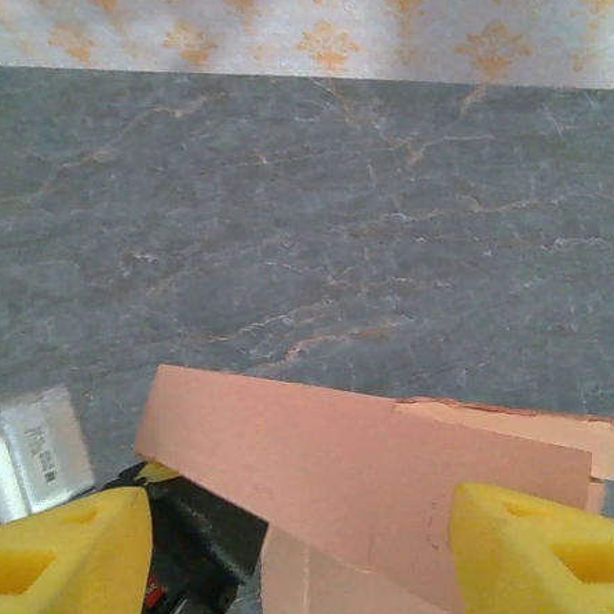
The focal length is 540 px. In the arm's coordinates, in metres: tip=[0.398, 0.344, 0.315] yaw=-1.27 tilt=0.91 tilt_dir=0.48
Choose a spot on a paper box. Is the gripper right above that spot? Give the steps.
Paper box: at (351, 474)
Spot straight below the gripper: (332, 520)
Gap right in the picture: about 0.005 m
Gap up in the picture: about 0.011 m
Picture right, in the arm's axes = (cos(yaw), sin(yaw)) = (cos(-1.27), sin(-1.27)) = (0.296, -0.955)
Picture up, in the arm's axes = (-sin(yaw), cos(yaw)) = (0.955, 0.296)
Move = gap right * picture right + gap up * picture up = 0.005 * (0.296, -0.955) + 0.011 * (0.955, 0.296) = (0.012, -0.002) m
New position = tip + move = (0.398, 0.344) + (0.012, -0.002) = (0.410, 0.342) m
Length of the move = sqrt(0.012^2 + (-0.002)^2) = 0.012 m
Lined up (within 0.02 m)? 0.012 < 0.02, so yes
